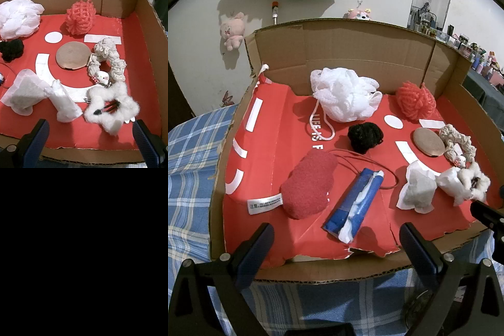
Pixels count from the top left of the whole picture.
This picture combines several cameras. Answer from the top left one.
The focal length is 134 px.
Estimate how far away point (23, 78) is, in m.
0.163
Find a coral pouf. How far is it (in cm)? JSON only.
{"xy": [80, 18], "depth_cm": 18.2}
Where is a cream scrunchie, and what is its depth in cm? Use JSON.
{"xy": [110, 58], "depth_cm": 16.0}
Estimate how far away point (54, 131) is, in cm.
14.6
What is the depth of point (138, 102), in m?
0.163
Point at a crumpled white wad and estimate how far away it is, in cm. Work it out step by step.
Position in the image: (65, 104)
Endpoints: (49, 89), (73, 120)
Span in the image = sqrt((73 - 49)**2 + (120 - 89)**2) = 39 px
Actual span ~ 4.3 cm
Distance = focal length * actual span / span in the image = 134 * 4.3 / 39 = 14.8 cm
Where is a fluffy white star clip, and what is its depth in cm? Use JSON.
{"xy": [113, 112], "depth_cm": 15.6}
